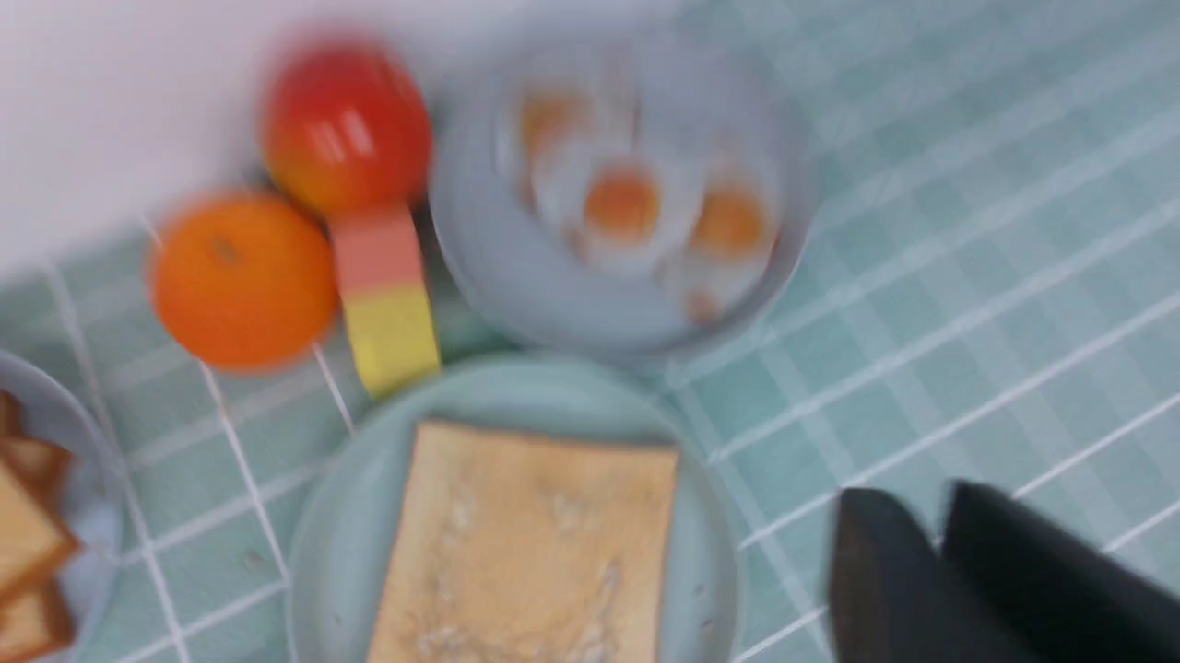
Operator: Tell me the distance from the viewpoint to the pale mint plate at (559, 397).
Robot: 39.1 cm
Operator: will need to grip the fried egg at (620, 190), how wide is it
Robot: 8.8 cm
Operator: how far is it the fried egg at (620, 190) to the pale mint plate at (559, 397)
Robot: 12.2 cm
